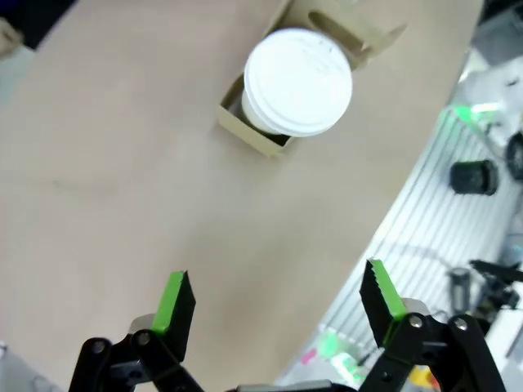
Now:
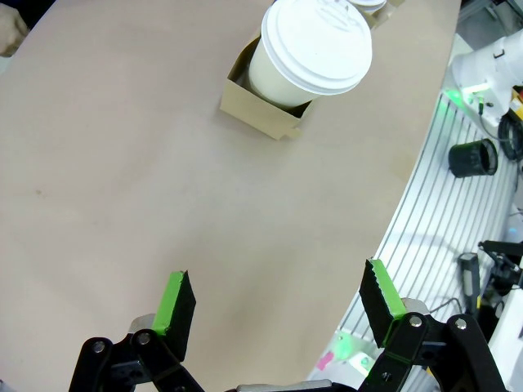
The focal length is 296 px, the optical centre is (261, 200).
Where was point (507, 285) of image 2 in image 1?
[499, 304]
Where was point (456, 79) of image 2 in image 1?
[467, 96]
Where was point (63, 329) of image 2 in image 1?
[72, 305]
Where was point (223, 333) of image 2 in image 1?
[212, 321]
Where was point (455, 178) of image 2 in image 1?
[455, 194]
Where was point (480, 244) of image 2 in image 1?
[472, 262]
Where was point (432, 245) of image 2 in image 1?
[425, 257]
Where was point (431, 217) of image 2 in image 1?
[426, 231]
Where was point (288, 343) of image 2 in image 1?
[270, 336]
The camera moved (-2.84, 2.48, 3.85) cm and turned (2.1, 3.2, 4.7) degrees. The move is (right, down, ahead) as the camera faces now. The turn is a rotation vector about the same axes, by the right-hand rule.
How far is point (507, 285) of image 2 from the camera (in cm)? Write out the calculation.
Match in image 1: (499, 304)
Lens distortion: too large to triangulate
Depth by eye ≈ 58.2 cm
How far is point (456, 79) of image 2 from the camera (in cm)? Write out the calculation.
Match in image 1: (467, 96)
Lens distortion: too large to triangulate
Depth by eye ≈ 60.8 cm
